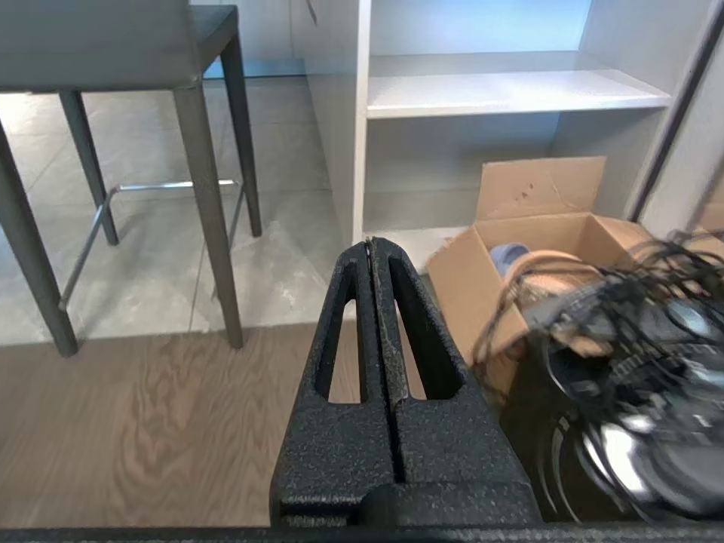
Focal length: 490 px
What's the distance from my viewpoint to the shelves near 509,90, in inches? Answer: 35.7
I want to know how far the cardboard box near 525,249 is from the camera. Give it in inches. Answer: 39.4
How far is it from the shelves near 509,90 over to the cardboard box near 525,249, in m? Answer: 0.310
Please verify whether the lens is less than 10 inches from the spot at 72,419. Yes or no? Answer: No.
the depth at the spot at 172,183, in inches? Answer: 59.8
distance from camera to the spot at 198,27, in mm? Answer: 802
